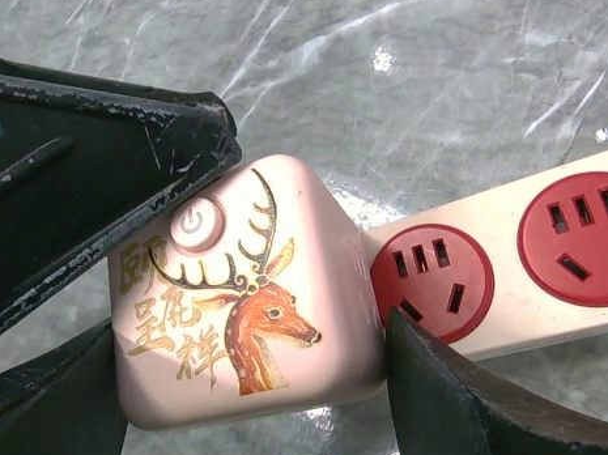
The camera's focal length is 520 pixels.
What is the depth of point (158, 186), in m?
0.11
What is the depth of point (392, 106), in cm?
18.9
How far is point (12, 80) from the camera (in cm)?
9.7
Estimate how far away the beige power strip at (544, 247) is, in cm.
13.8
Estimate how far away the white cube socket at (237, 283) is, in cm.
11.3
